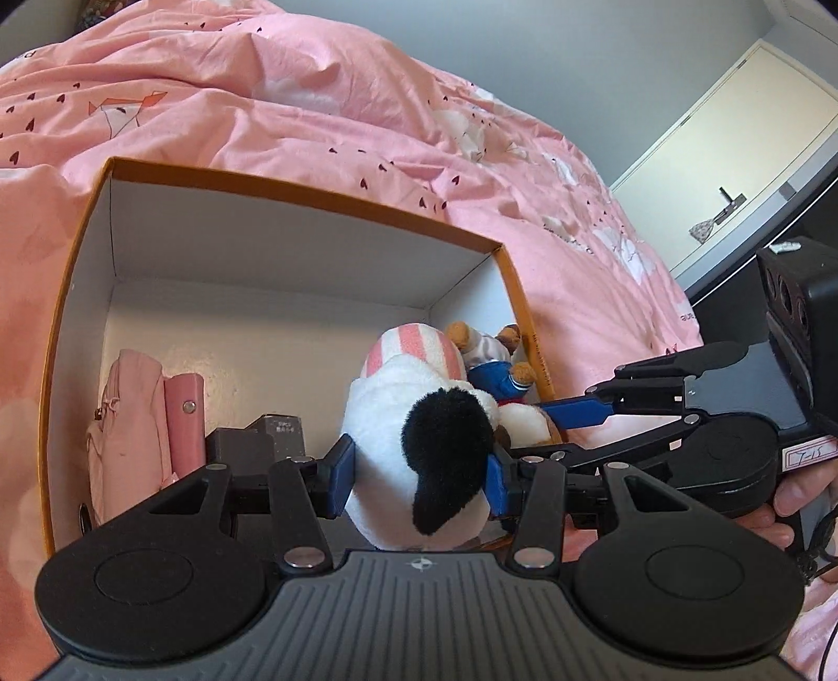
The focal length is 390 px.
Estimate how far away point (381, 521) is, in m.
0.13
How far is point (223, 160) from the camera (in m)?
0.32
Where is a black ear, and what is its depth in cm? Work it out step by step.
Position in the image: (446, 434)
Edges: (440, 389), (458, 512)
Apparent size = √((458 - 440)² + (512 - 389)²) = 124 px
Actual size ≈ 4.4 cm
Depth = focal length × actual size / apparent size = 390 × 4.4 / 124 = 13.8 cm
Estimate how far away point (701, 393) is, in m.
0.15
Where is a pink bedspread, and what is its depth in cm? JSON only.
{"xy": [245, 86], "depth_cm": 43.3}
